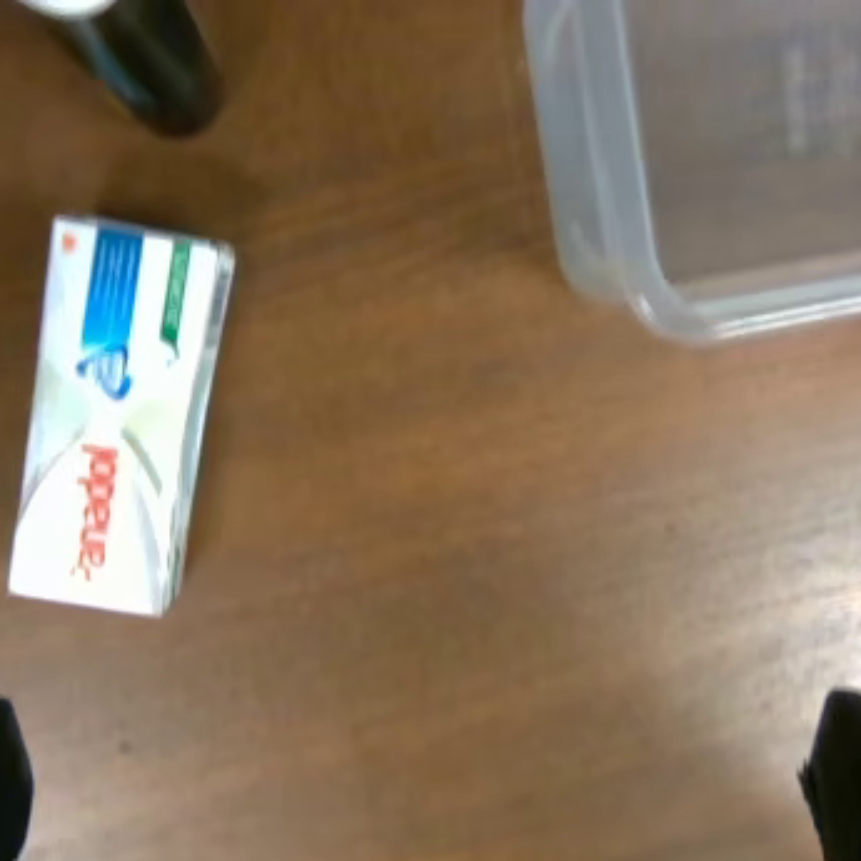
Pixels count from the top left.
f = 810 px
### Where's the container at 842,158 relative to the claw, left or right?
Pretty sure it's right.

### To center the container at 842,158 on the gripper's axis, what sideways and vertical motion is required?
It's 5.9 inches to the right and 1.5 inches up.

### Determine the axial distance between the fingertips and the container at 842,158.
Estimated 9.3 inches.

